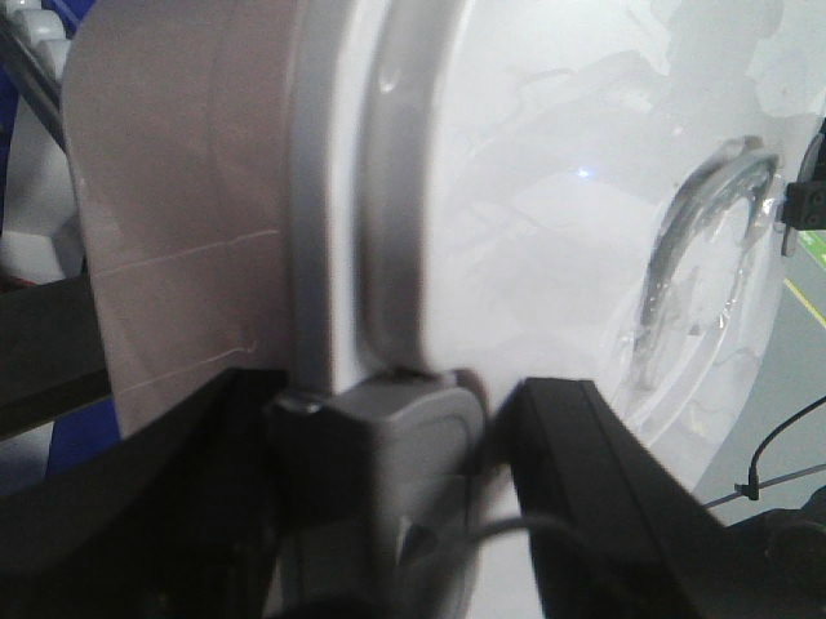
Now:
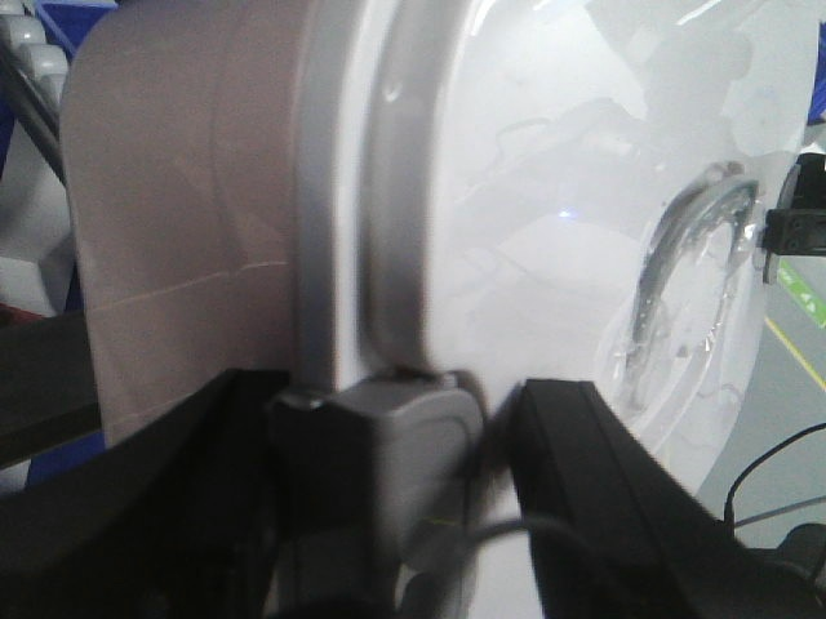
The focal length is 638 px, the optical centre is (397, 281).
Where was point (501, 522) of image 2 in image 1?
[501, 520]
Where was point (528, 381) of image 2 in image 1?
[528, 379]
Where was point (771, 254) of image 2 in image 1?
[790, 228]
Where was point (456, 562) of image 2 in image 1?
[455, 560]
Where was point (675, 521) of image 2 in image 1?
on the gripper
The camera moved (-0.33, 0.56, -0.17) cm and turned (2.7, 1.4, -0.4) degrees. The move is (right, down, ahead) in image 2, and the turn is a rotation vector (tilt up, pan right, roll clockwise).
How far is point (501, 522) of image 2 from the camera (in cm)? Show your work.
Match in image 1: (501, 520)
Lens distortion: small
With the camera's turn undone = (501, 520) rotated by (-2.7, -1.4, 0.4) degrees = (485, 555)
Disparity in y = 555 − 522 = 33 px
Pixels from centre = 555 − 281 = 274 px
Depth = (focal length × move down − pixels from centre × move ahead) ÷ disparity = (638 × 0.56 − 274 × (-0.17)) ÷ 33 = (357.28 − (-46.58)) ÷ 33 = 403.86 ÷ 33 = 12.2 cm
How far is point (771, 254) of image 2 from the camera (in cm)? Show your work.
Match in image 1: (790, 228)
Lens distortion: small
With the camera's turn undone = (790, 228) rotated by (-2.7, -1.4, 0.4) degrees = (768, 261)
Disparity in y = 261 − 254 = 7 px, too small to triangulate
Depth by eye ≈ 26.7 cm
